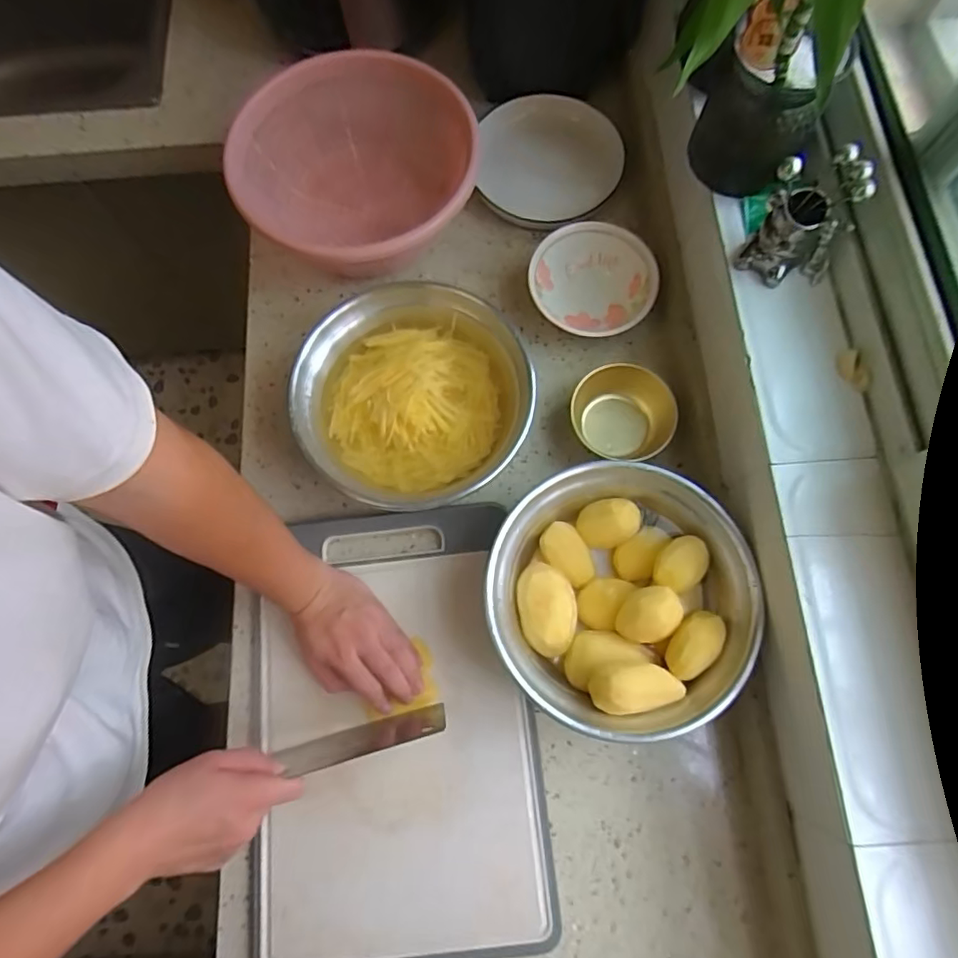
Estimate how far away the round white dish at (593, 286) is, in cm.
68.8
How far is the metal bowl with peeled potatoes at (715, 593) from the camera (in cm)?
56.7
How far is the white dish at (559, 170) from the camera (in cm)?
78.9
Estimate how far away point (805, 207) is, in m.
0.475
